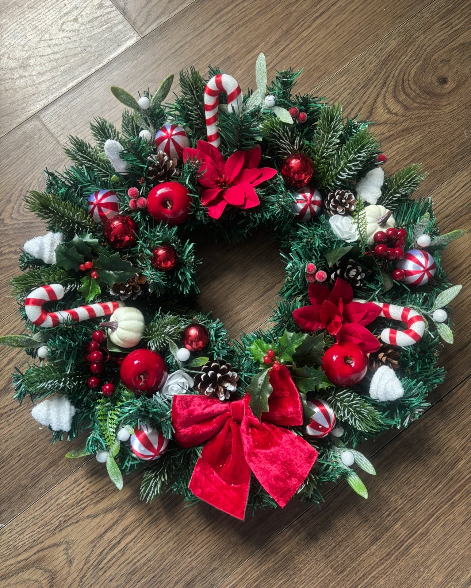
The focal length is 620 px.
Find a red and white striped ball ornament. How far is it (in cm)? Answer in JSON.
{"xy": [148, 443], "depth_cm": 64.2}
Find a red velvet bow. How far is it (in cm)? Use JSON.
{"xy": [245, 446], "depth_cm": 65.3}
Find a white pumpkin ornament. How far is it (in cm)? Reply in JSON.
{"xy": [125, 327], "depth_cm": 64.9}
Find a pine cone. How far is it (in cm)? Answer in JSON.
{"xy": [217, 380], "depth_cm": 66.1}
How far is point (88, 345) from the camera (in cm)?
65.4
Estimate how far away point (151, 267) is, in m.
0.66
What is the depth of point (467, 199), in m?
0.78
